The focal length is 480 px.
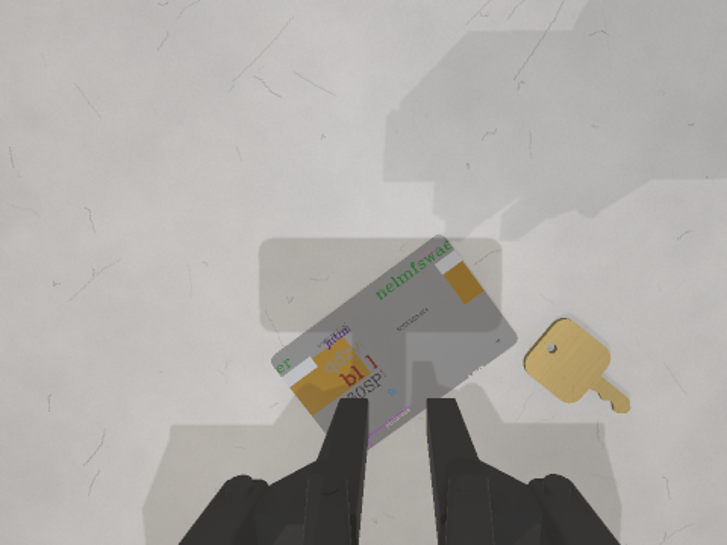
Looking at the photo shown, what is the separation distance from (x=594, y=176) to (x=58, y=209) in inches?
8.28

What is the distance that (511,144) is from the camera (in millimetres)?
182

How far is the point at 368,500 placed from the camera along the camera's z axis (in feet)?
0.649

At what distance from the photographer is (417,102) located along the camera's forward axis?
18.3 cm

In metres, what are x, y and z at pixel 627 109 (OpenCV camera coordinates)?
(0.102, -0.063, 0.179)

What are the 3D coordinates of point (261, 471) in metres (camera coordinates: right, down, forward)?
(-0.042, 0.082, 0.200)

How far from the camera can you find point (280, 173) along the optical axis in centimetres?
18.9

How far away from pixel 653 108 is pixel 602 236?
53mm

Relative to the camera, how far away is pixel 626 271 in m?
0.184

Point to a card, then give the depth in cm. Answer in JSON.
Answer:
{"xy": [397, 341], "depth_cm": 19.1}

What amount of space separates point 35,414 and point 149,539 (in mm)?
69

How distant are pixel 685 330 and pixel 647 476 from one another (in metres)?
0.062

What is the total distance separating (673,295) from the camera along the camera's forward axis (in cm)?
18.3

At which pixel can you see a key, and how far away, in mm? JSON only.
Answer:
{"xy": [573, 365], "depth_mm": 185}

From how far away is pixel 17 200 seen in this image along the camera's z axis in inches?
7.74

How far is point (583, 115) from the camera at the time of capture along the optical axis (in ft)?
0.590
